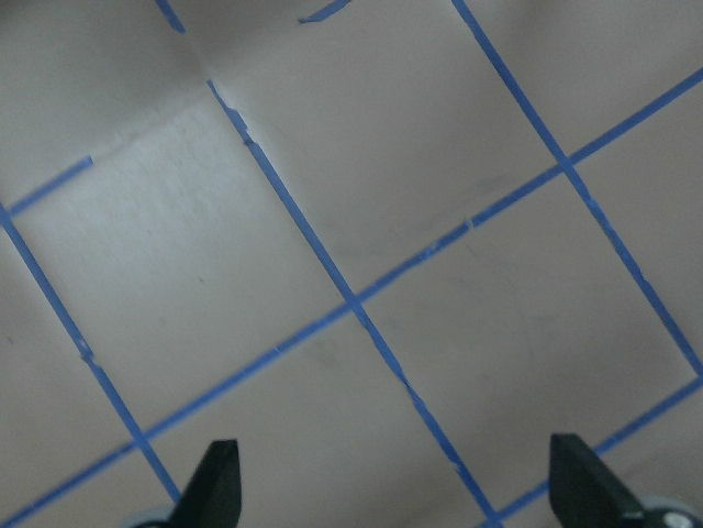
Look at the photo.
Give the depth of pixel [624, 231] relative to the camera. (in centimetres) Approx. 48.2 cm.
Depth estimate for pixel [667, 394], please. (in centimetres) Approx. 47.8 cm.
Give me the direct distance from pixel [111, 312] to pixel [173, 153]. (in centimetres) Approx. 16.3 cm.
